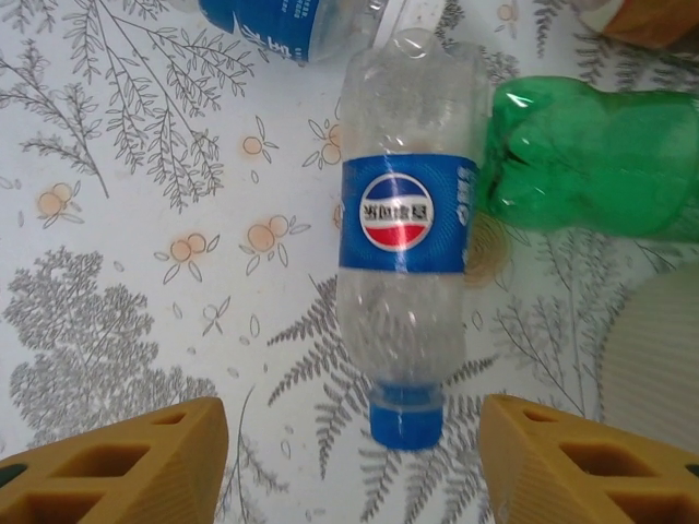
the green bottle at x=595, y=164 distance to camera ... 0.16 m
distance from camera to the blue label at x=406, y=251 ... 0.15 m
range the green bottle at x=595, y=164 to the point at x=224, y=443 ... 0.16 m
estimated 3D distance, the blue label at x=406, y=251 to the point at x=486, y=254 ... 0.08 m
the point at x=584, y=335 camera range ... 0.21 m
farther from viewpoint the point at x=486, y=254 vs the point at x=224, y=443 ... the point at x=486, y=254
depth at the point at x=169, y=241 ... 0.20 m
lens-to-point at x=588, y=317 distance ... 0.21 m
